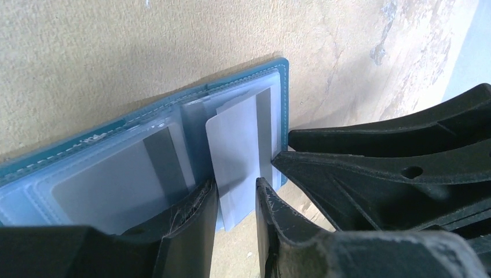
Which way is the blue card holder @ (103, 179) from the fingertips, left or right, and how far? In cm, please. left 5.7 centimeters
